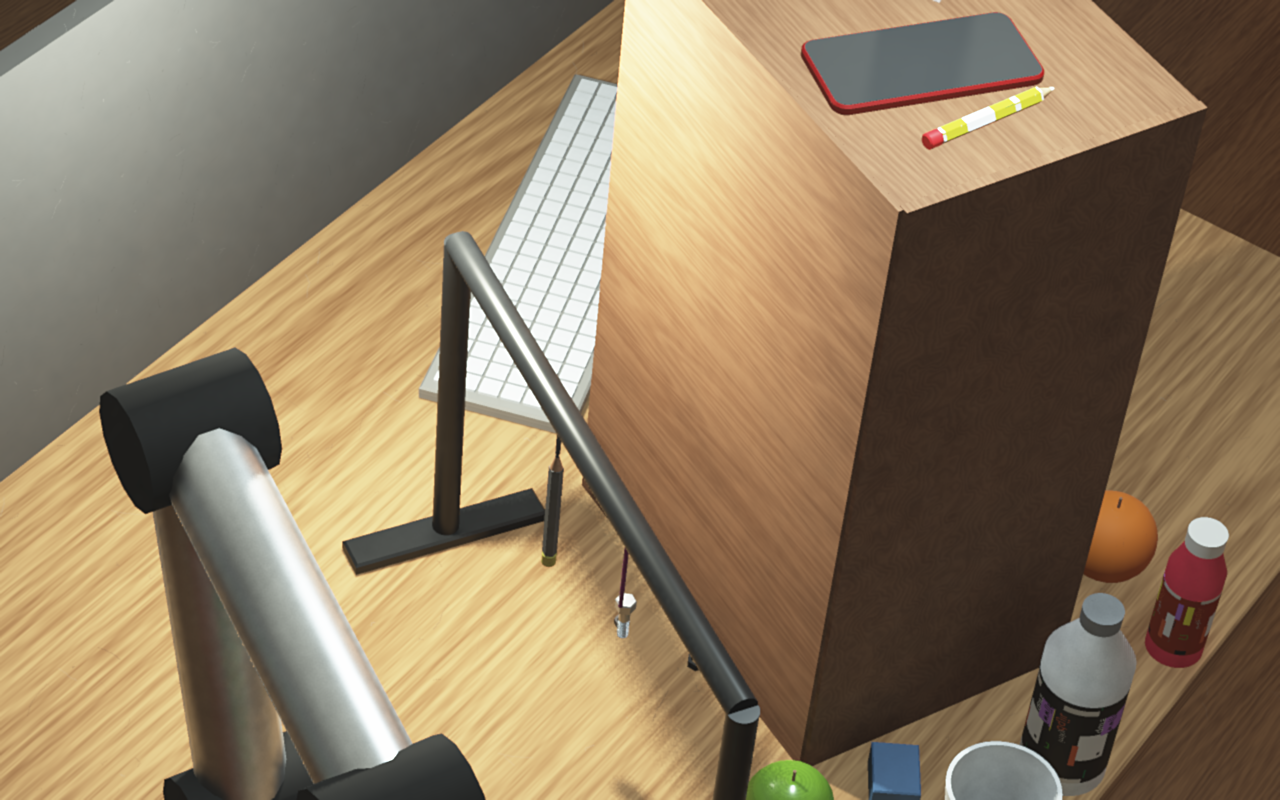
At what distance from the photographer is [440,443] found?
2298 millimetres

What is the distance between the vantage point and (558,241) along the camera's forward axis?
102.78 inches

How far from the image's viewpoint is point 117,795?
7.155ft

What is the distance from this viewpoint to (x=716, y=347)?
7.029 ft

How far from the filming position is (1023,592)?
224.4 centimetres

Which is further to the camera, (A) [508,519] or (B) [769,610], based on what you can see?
(A) [508,519]

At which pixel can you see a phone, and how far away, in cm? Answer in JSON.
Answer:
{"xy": [921, 63], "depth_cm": 195.6}

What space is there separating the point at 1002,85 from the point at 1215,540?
1.569 feet

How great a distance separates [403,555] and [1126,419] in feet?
2.038

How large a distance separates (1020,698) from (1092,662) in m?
0.161

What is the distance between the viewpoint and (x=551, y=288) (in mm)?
2568

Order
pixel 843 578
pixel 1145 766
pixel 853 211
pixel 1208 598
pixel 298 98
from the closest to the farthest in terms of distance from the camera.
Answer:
pixel 853 211 → pixel 843 578 → pixel 1208 598 → pixel 298 98 → pixel 1145 766

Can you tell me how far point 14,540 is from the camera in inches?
92.32

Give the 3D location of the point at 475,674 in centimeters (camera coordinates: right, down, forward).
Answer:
(-12.3, 20.5, 228.5)

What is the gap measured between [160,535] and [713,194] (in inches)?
17.64

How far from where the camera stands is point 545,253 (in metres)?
2.599

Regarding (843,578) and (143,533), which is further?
(143,533)

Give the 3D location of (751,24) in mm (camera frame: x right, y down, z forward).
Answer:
(72, -244, 1985)

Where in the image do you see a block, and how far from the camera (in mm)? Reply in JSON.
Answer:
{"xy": [894, 772], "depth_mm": 2217}
